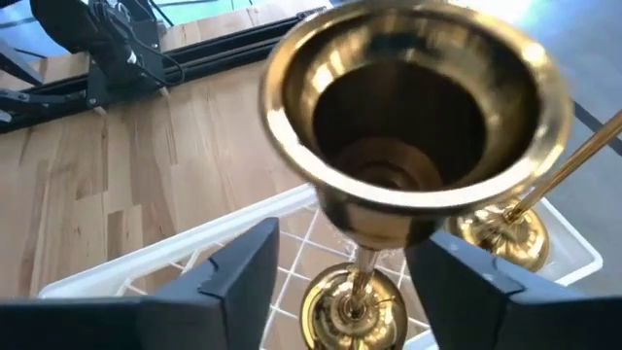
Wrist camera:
(1) Along the viewing direction, how far away is point (199,80)?
Solution: Approximately 54.8 centimetres
(2) Please report the distance between the lens and point (305,267).
Solution: Approximately 36.3 centimetres
(3) How far away from the viewer does point (60,264) sit?
Solution: Approximately 38.3 centimetres
(4) How far apart, point to point, are point (199,80) and point (81,286)?
Solution: Approximately 41.4 centimetres
(5) If you measured from the camera, would point (419,327) or point (42,274) be closer?
Solution: Point (419,327)
(6) For this image, determine the depth of point (81,286).
Solution: Approximately 21.4 centimetres
(7) From this vantage point, how far off is point (506,321)?
Solution: Approximately 5.9 centimetres
(8) Determine the distance from point (60,264) to point (305,267).
Solution: Approximately 30.2 centimetres
